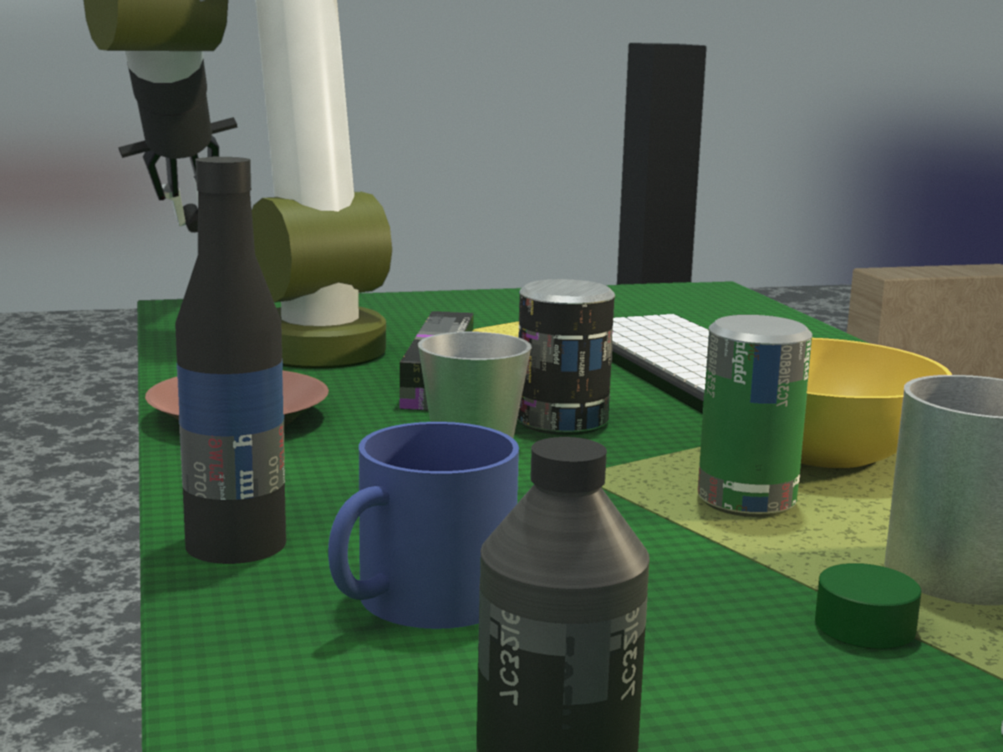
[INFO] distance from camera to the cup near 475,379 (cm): 91
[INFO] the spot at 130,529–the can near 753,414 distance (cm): 239
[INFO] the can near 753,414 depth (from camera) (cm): 81
